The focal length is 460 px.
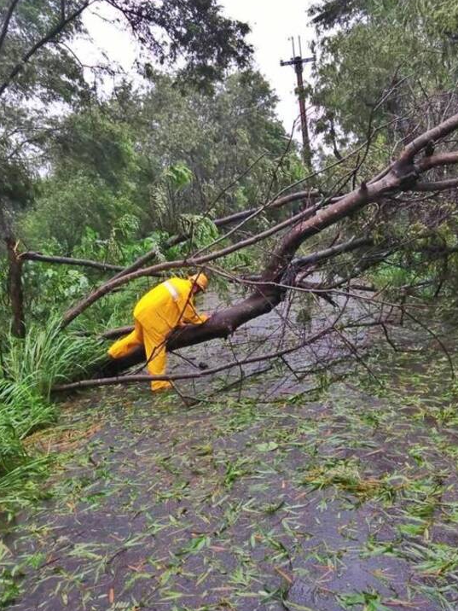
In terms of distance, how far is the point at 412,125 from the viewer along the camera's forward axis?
462cm

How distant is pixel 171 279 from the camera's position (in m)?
4.33

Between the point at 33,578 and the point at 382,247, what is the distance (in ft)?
12.8

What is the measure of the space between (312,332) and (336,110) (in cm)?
863

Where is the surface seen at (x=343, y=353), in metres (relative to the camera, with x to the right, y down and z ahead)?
(1.11, 0.46, 4.57)

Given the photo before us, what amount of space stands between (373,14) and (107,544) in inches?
451

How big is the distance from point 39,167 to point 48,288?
234 inches

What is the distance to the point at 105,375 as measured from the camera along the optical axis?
15.3 ft

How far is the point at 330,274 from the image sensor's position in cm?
449

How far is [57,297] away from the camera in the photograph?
5.58 m

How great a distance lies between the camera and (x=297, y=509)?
212 cm

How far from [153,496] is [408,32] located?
8604 millimetres

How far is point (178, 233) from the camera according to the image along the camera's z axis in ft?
15.2

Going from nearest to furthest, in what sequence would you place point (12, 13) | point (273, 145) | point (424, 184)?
point (424, 184)
point (12, 13)
point (273, 145)

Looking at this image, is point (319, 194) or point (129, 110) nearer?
point (319, 194)

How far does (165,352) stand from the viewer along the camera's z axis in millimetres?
4252

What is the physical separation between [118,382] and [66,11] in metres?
7.61

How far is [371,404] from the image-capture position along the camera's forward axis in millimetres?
3257

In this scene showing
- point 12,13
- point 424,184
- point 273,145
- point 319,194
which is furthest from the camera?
point 273,145

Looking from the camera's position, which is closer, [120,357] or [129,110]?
[120,357]

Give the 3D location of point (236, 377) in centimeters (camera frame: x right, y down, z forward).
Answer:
(7, 67, 437)

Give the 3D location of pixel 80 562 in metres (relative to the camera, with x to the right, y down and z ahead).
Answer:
(-0.61, 1.05, 1.94)

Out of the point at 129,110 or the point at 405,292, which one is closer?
the point at 405,292
